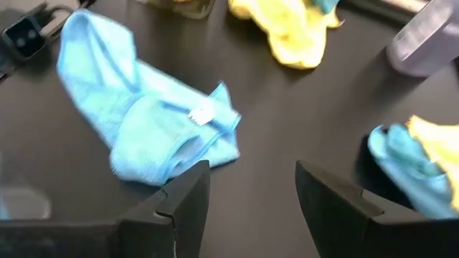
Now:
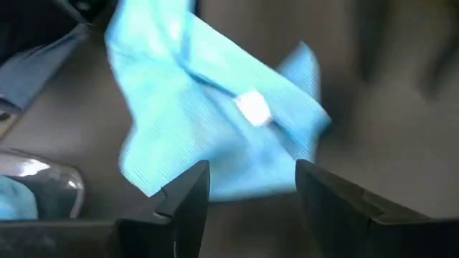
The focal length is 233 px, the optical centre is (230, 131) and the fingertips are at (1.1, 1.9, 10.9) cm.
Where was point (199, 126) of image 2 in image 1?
[170, 129]
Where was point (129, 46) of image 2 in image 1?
[85, 79]
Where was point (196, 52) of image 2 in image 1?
[147, 84]
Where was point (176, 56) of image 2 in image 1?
[134, 87]
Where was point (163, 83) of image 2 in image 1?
[129, 104]
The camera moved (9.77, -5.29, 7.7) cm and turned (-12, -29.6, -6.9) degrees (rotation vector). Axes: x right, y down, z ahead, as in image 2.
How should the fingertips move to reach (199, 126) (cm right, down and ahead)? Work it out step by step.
In image 1: (170, 129)
Lens distortion: small
With the camera's turn undone = (170, 129) rotated by (12, 29.6, 6.9) degrees = (297, 78)
Parallax in x = 297 − 199 = 98 px
Pixels from centre = 297 − 230 = 67 px
Depth = (focal length × move right − pixels from centre × move ahead) ÷ parallax = (233 × 9.77 − 67 × 7.7) ÷ 98 = (2276.41 − 515.9) ÷ 98 = 1760.51 ÷ 98 = 18.0 cm
Right of the camera = (x − centre x) × depth ÷ focal length = (199 − 230) × 18.0 ÷ 233 = -2.4 cm
Down from the camera = (y − centre y) × depth ÷ focal length = (126 − 131) × 18.0 ÷ 233 = -0.4 cm
Offset = (right, down, depth) − fingertips = (-2.4, -0.4, 18.0) − (1.1, 1.9, 10.9) = (-3.5, -2.3, 7.1) cm
Between the fingers? no
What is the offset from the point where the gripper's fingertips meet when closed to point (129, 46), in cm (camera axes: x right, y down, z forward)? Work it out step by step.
In image 1: (85, 79)
Lens distortion: small
With the camera's turn undone = (85, 79) rotated by (12, 29.6, 6.9) degrees = (225, 27)
Parallax in x = 225 − 129 = 96 px
Pixels from centre = 225 − 230 = -5 px
Depth = (focal length × move right − pixels from centre × move ahead) ÷ parallax = (233 × 9.77 − (-5) × 7.7) ÷ 96 = (2276.41 − (-38.5)) ÷ 96 = 2314.91 ÷ 96 = 24.1 cm
Right of the camera = (x − centre x) × depth ÷ focal length = (129 − 230) × 24.1 ÷ 233 = -10.4 cm
Down from the camera = (y − centre y) × depth ÷ focal length = (46 − 131) × 24.1 ÷ 233 = -8.8 cm
Offset = (right, down, depth) − fingertips = (-10.4, -8.8, 24.1) − (1.1, 1.9, 10.9) = (-11.5, -10.7, 13.2) cm
Between the fingers? no
